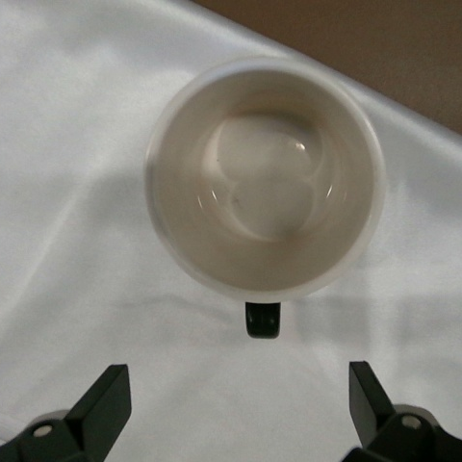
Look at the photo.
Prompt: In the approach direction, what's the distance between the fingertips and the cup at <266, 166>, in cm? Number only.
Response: 7.9

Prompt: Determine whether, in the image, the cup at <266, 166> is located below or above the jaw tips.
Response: above

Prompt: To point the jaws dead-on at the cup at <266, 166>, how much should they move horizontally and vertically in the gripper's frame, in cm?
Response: right by 1.2 and up by 9.2

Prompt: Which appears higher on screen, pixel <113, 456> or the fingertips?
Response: the fingertips

